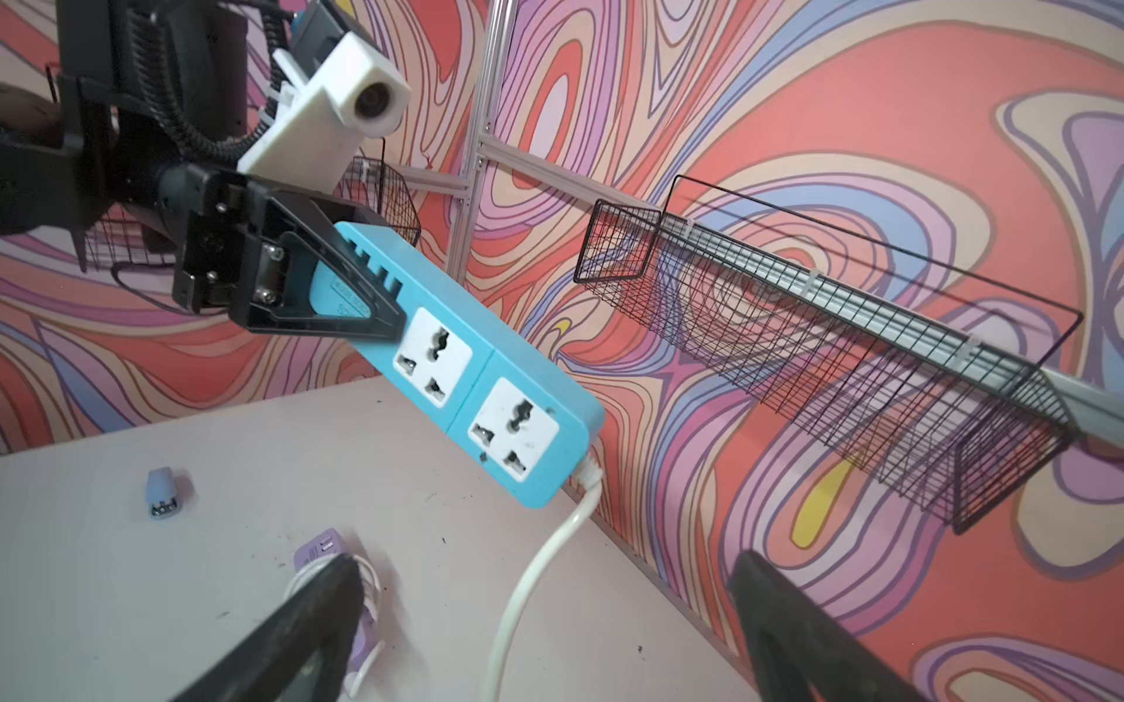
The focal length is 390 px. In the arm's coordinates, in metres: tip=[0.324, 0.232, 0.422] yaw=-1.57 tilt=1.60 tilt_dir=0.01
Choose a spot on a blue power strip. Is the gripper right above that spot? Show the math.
Blue power strip: at (517, 413)
Spot straight below the gripper: below the picture
Offset right in the picture ~ -0.008 m
Offset up in the picture ~ 0.084 m
Picture right, in the arm's axes = (cos(yaw), sin(yaw)) = (cos(-1.57), sin(-1.57)) = (0.001, -1.000)
Picture up, in the arm's axes = (-sin(yaw), cos(yaw)) = (1.000, 0.001)
Move = offset right * picture right + offset up * picture up = -0.008 * (0.001, -1.000) + 0.084 * (1.000, 0.001) = (0.084, 0.008) m
Goal = tip + move = (0.324, 0.232) + (0.084, 0.008) = (0.408, 0.240) m
Distance to move = sqrt(0.084**2 + 0.008**2) = 0.084 m
Lined up (within 0.02 m)? 0.084 >= 0.02, so no
